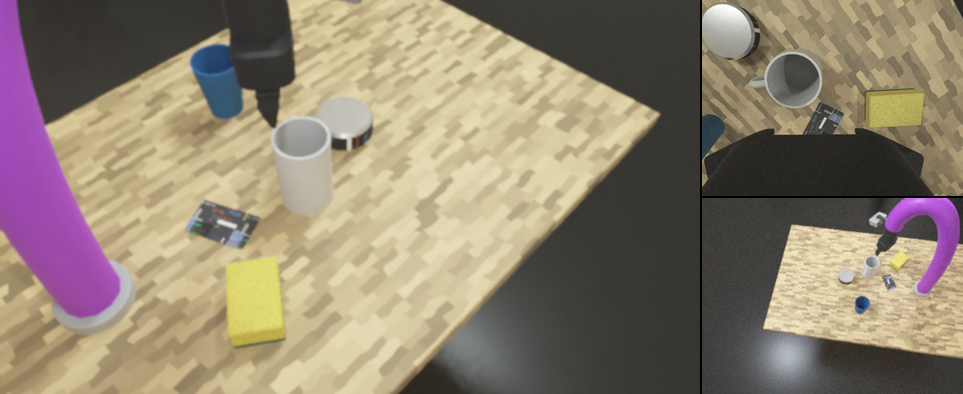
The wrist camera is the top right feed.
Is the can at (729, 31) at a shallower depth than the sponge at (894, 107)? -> Yes.
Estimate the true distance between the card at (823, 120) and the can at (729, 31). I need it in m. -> ~0.221 meters.
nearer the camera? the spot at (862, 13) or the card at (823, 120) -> The spot at (862, 13).
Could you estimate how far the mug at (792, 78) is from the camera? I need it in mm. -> ~321 millimeters.
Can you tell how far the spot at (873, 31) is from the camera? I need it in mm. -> ~312 millimeters.
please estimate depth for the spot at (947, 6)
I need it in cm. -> ~30.9 centimeters.
